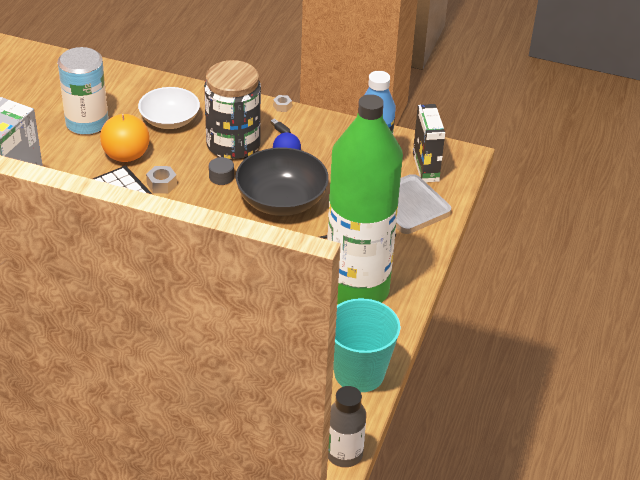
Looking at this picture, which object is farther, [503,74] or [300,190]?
[503,74]

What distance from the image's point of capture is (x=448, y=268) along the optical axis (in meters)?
1.780

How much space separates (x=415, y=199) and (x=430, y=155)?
0.068 metres

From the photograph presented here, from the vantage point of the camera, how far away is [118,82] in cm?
206.3

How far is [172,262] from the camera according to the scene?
3.400 feet

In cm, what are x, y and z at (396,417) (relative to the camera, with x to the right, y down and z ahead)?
(15.4, 35.8, 257.2)

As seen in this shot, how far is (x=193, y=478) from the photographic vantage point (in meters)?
1.227

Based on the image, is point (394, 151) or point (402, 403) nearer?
point (394, 151)

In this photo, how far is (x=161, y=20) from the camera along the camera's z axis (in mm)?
3602

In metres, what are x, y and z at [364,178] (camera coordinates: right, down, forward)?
(0.054, -0.075, 1.550)

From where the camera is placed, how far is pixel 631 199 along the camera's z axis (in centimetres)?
309.5

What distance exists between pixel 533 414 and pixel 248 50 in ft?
4.645

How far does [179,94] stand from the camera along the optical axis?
2011 mm

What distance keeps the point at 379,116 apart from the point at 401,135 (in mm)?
462

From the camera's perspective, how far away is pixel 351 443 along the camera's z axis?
1.482 m

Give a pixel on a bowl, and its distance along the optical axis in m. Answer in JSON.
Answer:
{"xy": [282, 180], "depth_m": 1.888}

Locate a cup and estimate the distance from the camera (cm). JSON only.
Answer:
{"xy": [364, 334], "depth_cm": 162.1}

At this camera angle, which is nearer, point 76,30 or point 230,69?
point 230,69

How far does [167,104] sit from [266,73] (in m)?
1.441
